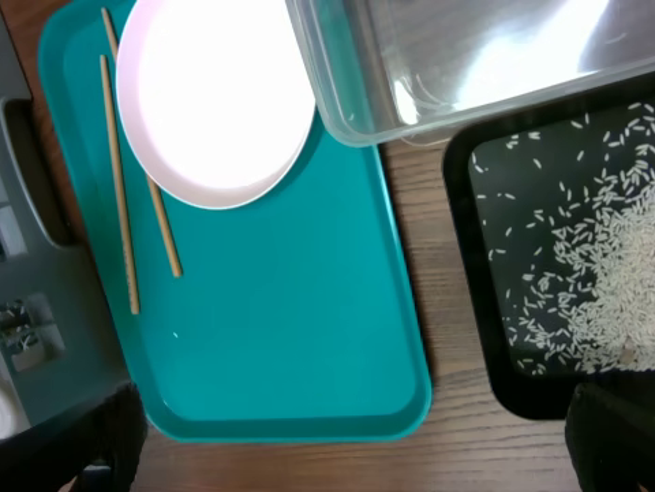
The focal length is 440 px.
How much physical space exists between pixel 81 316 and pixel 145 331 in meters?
0.063

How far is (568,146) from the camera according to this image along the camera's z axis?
26.2 centimetres

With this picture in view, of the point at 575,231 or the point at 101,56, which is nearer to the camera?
the point at 575,231

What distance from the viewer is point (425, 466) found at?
0.350 m

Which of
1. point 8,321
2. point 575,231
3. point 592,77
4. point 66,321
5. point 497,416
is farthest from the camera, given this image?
point 66,321

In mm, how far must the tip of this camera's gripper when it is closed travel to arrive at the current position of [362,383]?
276

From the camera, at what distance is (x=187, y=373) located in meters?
0.438

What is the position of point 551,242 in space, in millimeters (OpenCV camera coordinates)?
(145, -2, 277)

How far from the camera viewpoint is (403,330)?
0.334 metres

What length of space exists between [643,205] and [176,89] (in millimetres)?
353

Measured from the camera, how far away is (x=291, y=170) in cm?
34.8

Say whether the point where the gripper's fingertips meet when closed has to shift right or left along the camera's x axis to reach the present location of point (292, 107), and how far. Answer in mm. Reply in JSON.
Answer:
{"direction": "left", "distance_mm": 31}

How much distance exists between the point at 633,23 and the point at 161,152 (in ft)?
1.146

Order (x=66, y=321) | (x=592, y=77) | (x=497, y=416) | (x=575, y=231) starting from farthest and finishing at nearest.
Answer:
(x=66, y=321), (x=497, y=416), (x=575, y=231), (x=592, y=77)

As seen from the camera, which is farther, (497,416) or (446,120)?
(497,416)

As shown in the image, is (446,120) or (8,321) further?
(8,321)

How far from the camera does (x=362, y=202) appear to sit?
329 mm

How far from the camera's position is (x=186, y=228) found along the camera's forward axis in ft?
1.324

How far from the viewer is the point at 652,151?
9.62 inches

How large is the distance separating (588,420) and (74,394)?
457mm

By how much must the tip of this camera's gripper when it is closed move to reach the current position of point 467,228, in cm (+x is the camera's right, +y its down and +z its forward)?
(9.0, -4.6, 20.2)

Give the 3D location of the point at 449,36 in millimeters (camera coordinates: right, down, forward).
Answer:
(79, -136, 281)

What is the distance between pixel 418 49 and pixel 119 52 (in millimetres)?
246

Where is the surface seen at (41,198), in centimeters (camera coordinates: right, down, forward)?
(-28.0, -4.6, 44.9)

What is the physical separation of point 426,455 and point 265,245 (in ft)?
0.700

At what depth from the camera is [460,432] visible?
0.332 metres

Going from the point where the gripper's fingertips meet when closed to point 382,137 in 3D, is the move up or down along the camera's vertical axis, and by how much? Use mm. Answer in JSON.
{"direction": "up", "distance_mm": 89}
